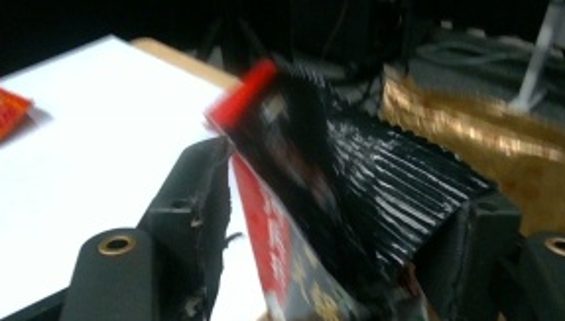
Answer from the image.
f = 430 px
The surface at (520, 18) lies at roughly 1.90 meters from the camera.
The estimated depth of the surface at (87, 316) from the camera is 0.06 meters.
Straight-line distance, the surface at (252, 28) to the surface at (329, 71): 0.37 meters.
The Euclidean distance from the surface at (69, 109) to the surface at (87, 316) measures 0.55 meters.
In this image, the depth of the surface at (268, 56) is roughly 1.70 meters.
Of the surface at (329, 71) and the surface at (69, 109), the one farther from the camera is the surface at (329, 71).
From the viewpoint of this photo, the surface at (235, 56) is 1.74 meters away.
